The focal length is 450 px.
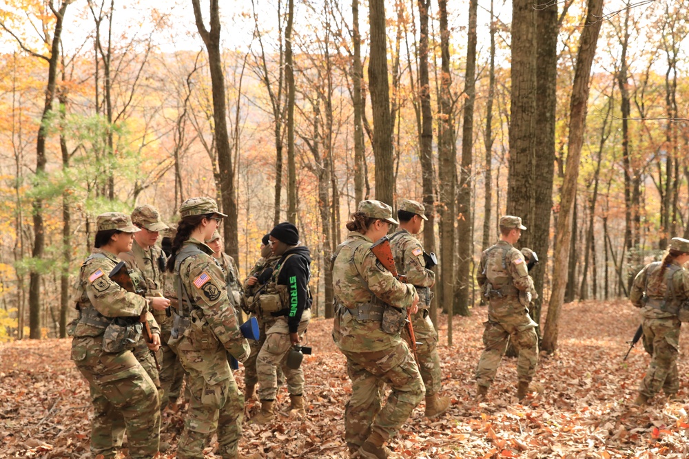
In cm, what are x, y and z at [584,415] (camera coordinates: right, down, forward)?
(290, 226, 538)

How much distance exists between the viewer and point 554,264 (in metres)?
9.10

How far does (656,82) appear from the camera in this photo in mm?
21875

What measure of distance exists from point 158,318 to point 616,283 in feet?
111

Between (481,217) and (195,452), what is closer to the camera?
(195,452)

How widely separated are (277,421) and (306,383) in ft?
6.05

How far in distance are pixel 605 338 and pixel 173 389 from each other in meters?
12.6

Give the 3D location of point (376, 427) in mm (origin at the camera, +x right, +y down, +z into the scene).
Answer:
(292, 1806, 4055)

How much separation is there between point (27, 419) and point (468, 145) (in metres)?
14.1

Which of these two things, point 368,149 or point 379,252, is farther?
point 368,149

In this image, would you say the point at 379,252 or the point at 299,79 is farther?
the point at 299,79

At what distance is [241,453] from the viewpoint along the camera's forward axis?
447 centimetres

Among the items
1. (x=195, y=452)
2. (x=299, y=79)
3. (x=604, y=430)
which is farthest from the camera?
(x=299, y=79)

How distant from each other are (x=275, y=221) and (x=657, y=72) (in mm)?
19564

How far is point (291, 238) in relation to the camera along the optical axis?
17.6ft

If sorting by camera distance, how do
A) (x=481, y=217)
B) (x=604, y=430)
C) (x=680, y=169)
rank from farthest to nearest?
(x=481, y=217)
(x=680, y=169)
(x=604, y=430)

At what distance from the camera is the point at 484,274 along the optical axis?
646 cm

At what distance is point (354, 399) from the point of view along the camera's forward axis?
13.8ft

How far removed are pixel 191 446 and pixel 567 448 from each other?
3430 millimetres

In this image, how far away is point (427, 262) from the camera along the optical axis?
5176 mm

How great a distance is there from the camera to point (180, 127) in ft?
72.8

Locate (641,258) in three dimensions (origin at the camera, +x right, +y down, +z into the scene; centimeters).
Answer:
(1428, 139, 2141)

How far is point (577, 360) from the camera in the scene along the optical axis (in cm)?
904
